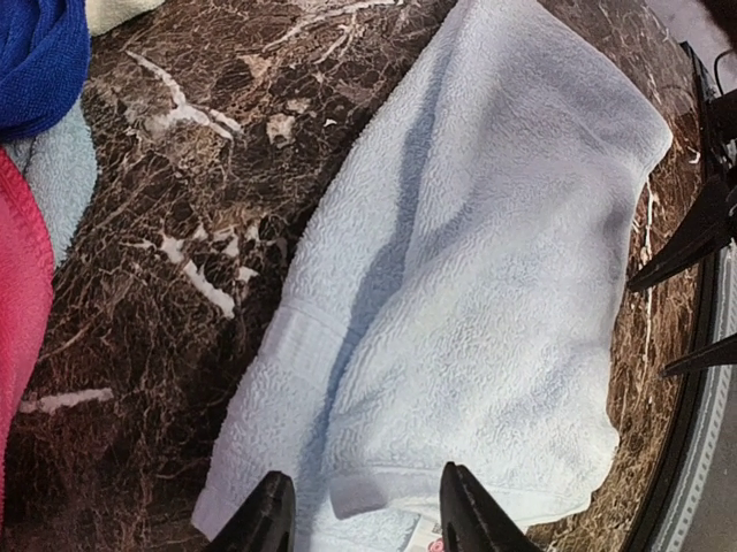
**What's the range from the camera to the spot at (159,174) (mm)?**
136

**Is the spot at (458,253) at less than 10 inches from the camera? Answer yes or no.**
yes

